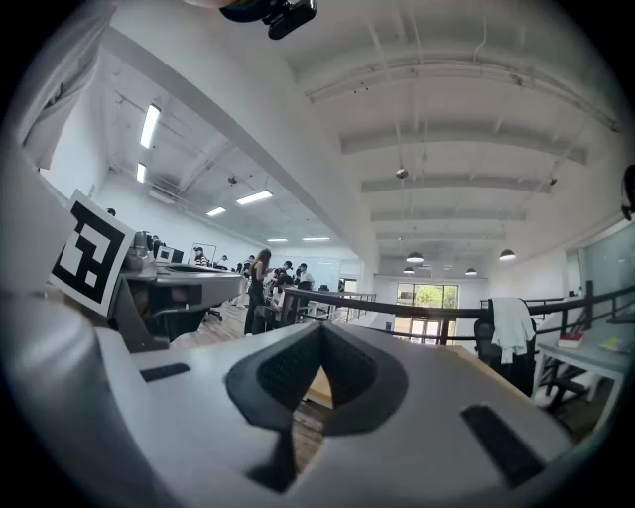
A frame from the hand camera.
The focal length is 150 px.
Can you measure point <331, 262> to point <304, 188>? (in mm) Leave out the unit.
4537
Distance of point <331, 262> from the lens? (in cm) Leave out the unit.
608.0
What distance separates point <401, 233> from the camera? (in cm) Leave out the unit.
544.8
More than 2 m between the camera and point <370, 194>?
Yes
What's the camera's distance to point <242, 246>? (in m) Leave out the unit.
6.014
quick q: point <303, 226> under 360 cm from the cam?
No
